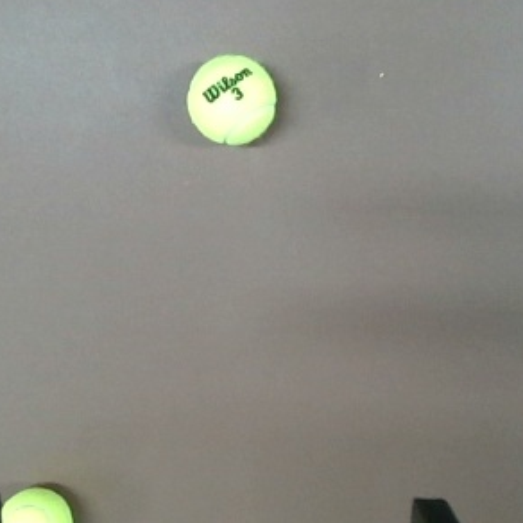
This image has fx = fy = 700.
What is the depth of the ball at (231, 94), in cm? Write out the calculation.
Physical size ≈ 6.5 cm
Edges: (231, 56), (231, 144)
Size in the image = 144 - 56 = 88 px
Distance from the camera = focal length · physical size / size in the image = 700 · 6.5 / 88 = 51.7 cm
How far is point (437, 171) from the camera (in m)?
0.58
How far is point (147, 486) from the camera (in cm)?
65.4
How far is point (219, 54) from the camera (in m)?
0.57
